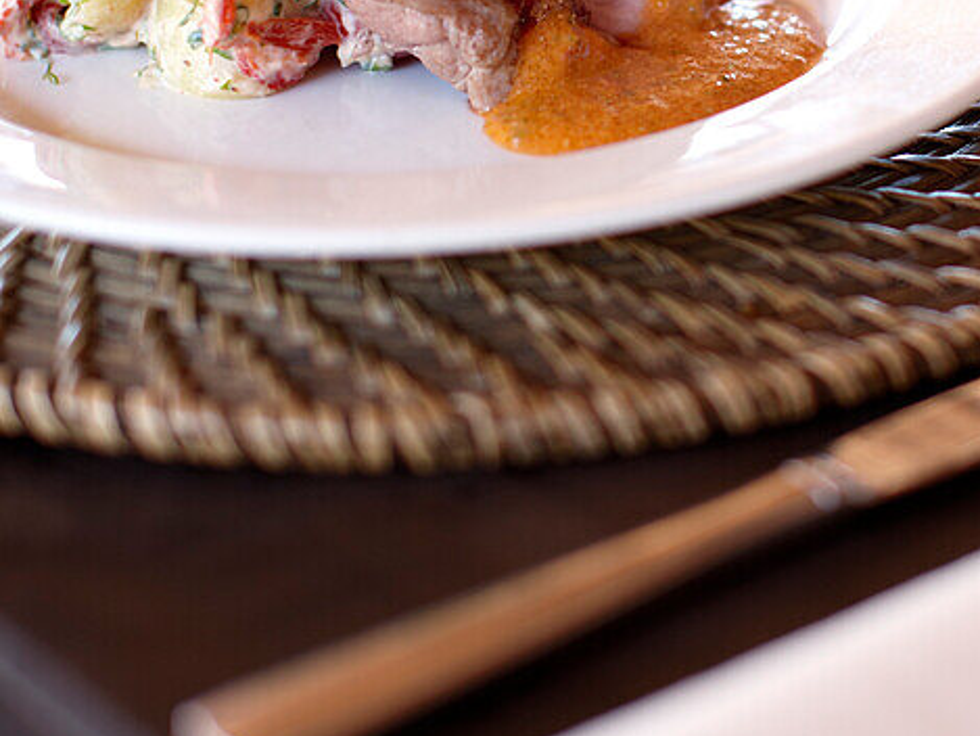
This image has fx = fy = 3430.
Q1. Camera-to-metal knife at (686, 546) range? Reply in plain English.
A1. Estimated at 531 mm.

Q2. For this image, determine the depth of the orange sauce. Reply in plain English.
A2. I'd say 675 mm.

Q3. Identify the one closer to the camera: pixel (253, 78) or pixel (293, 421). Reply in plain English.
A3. Pixel (293, 421) is the nearer one.

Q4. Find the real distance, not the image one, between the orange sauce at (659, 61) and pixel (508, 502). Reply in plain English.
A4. That's roughly 131 mm.

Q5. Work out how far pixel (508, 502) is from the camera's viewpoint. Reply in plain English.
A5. Somewhere near 567 mm.

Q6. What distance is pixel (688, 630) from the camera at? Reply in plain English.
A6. I'd say 542 mm.

